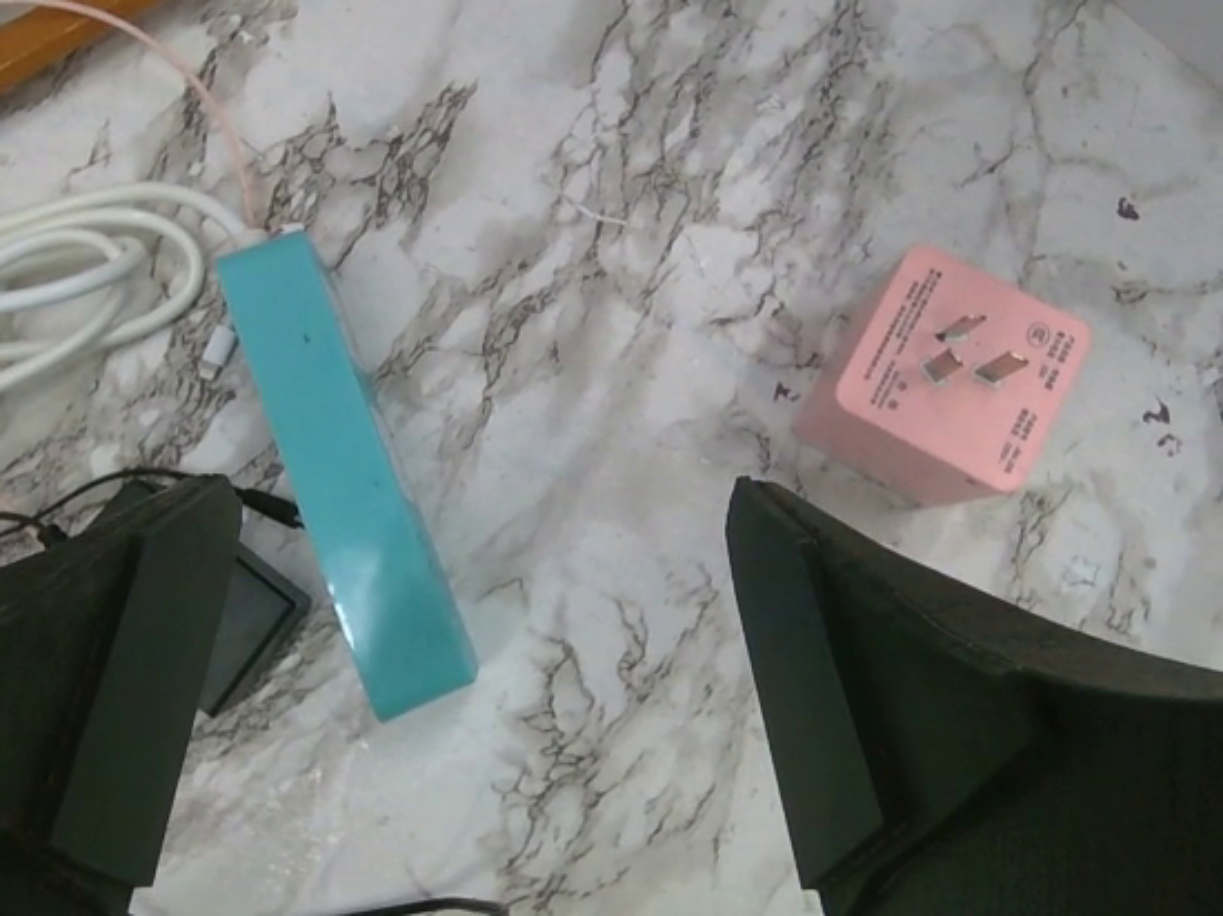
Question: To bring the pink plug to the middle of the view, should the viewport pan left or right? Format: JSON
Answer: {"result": "right"}

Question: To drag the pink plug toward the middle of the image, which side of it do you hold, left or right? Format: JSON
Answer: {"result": "left"}

